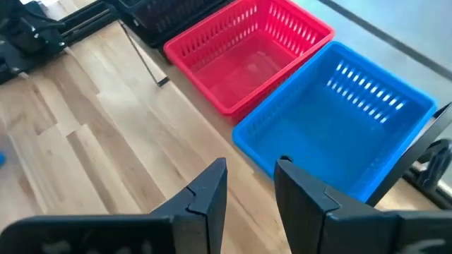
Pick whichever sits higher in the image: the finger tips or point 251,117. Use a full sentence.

In the image, point 251,117 appears higher than the finger tips.

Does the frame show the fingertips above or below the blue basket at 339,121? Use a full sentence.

In the frame, the fingertips are below the blue basket at 339,121.

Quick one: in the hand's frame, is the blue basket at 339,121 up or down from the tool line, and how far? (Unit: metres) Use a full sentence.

The TCP, moving up or down in the gripper's own frame to center on the blue basket at 339,121, needs to go 0.031 m down.

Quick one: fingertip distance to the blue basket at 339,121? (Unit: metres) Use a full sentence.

The gap from the gripper tips to the blue basket at 339,121 is around 0.200 m.

